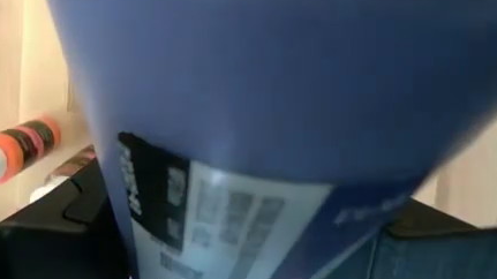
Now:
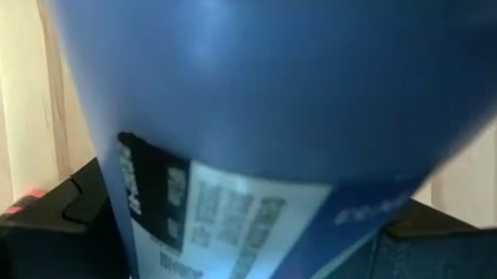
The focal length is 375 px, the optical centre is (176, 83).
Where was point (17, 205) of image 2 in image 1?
[23, 128]
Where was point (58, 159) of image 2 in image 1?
[69, 89]
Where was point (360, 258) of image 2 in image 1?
on the gripper
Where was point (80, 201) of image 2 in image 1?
on the gripper
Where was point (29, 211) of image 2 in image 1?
on the gripper
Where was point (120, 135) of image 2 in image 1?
on the gripper
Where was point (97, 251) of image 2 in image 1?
on the gripper
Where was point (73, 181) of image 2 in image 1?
on the gripper
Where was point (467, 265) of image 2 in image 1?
on the gripper
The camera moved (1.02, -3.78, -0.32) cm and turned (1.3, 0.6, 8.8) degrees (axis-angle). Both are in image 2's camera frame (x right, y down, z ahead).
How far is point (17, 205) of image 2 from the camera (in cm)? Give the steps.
In image 1: (23, 128)
Lens distortion: small
With the camera's turn undone = (23, 128) rotated by (-1.3, -0.6, -8.8) degrees = (27, 160)
Shift in y = 160 - 205 = -45 px
Pixels from centre = 160 - 83 = 77 px
Depth = (focal length × move down - pixels from centre × move ahead) / shift = (375 × (-3.78) - 77 × (-0.32)) / (-45) = (-1417.5 - (-24.64)) / (-45) = -1392.86 / (-45) = 31.0 cm
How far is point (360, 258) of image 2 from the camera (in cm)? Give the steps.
In image 1: it moves with the camera, so can't triangulate
Depth by eye ≈ 6.3 cm
